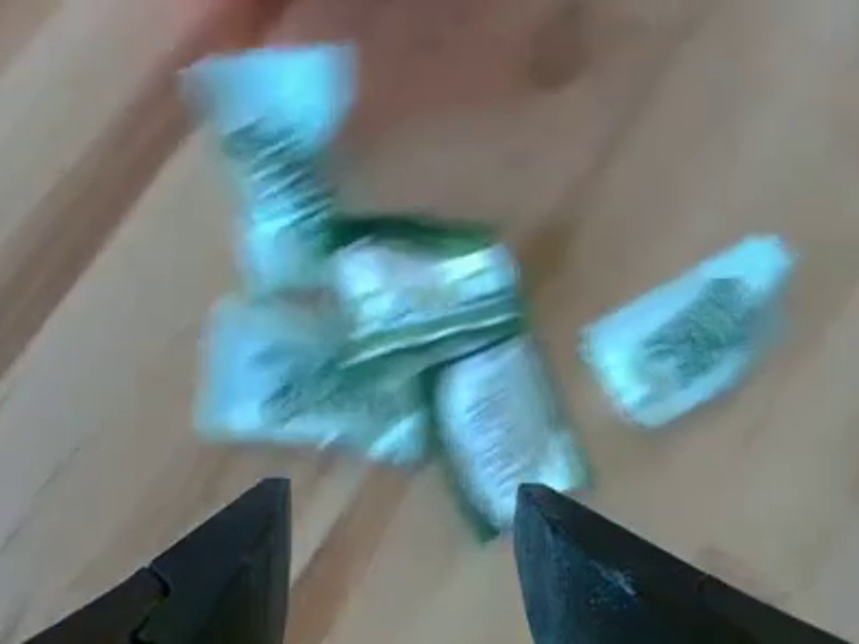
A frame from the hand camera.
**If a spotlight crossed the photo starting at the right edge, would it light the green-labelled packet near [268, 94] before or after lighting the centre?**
after

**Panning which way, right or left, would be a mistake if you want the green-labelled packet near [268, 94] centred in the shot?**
right

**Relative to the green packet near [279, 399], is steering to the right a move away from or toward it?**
away from

